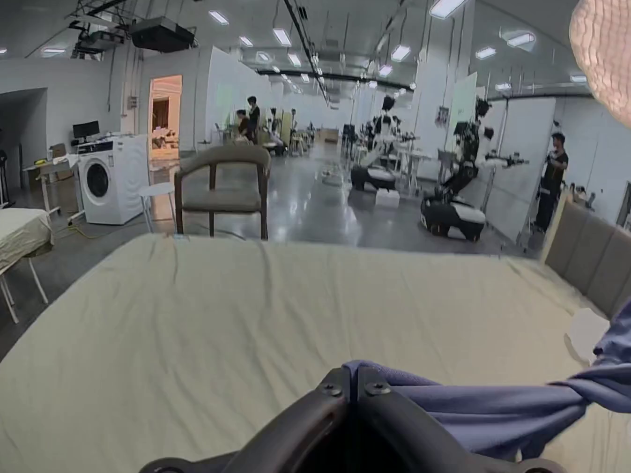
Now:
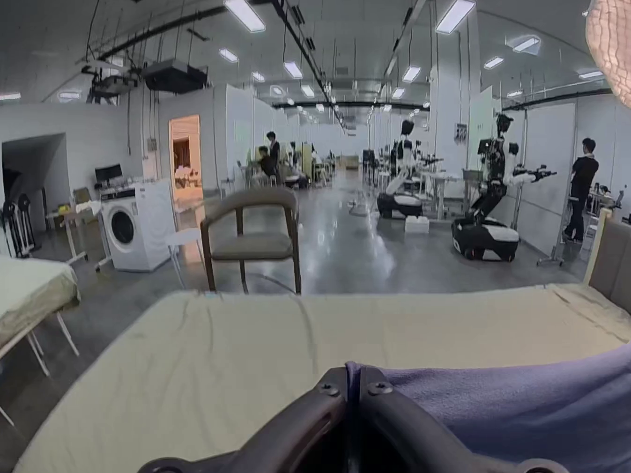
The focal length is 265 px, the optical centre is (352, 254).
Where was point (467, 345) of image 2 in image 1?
[415, 294]
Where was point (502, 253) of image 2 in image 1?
[468, 233]
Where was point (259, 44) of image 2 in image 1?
[251, 8]
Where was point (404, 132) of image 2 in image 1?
[385, 108]
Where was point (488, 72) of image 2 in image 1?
[479, 62]
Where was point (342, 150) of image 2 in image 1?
[323, 123]
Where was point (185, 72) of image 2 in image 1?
[172, 31]
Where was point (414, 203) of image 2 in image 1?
[387, 178]
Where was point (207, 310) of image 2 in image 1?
[174, 248]
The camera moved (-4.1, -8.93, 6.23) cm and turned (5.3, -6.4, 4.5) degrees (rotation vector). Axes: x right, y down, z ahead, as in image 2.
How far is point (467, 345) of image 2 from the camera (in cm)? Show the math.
In image 1: (415, 294)
Lens distortion: too large to triangulate
Depth by eye ≈ 70.3 cm
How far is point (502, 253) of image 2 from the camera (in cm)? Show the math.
In image 1: (468, 233)
Lens distortion: too large to triangulate
Depth by eye ≈ 247.1 cm
